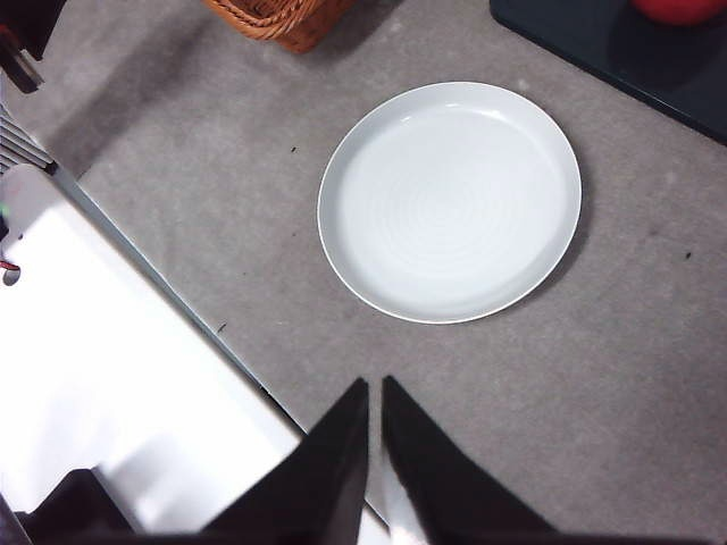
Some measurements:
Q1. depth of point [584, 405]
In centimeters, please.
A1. Looks like 31.6 cm.

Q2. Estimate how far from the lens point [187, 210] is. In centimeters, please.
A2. Its depth is about 44.1 cm.

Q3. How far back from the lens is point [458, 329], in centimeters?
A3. Around 35.0 cm.

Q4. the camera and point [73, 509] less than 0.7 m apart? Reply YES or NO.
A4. YES

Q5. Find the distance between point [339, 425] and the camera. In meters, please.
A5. It's roughly 0.096 m from the lens.

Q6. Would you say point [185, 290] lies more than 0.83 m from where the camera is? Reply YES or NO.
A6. NO

